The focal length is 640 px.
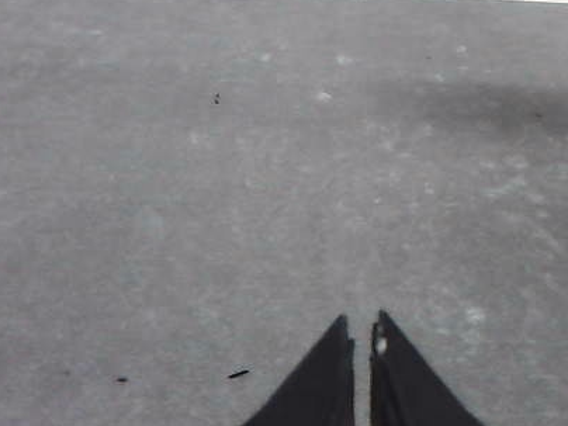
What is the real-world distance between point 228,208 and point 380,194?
8.7cm

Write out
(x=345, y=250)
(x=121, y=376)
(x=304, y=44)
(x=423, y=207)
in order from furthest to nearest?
(x=304, y=44) → (x=423, y=207) → (x=345, y=250) → (x=121, y=376)

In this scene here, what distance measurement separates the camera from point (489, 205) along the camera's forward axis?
0.358 meters

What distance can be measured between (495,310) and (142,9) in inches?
18.19

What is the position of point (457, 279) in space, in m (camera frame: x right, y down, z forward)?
(0.085, 0.033, 0.307)

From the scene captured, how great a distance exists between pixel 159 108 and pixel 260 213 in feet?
0.460

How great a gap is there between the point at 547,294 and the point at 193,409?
0.559ft

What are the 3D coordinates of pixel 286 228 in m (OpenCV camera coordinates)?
(0.001, 0.008, 0.339)

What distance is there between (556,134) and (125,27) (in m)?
0.373

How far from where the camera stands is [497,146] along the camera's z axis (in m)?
0.415

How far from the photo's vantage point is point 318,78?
0.498 metres

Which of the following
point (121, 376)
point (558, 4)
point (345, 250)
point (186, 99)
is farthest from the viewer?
point (558, 4)

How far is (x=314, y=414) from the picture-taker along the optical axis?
0.089 m

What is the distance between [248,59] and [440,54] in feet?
0.552

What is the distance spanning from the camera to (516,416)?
24.3 centimetres

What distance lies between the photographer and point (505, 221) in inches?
13.63

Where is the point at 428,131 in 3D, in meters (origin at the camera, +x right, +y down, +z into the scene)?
(0.099, -0.056, 0.430)

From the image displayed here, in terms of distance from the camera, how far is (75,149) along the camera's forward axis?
1.323 ft

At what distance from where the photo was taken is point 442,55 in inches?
21.45

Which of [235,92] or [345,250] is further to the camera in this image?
[235,92]

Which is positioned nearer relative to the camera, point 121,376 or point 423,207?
point 121,376

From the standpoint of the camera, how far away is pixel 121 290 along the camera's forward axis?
0.995 ft

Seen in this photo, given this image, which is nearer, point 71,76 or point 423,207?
point 423,207
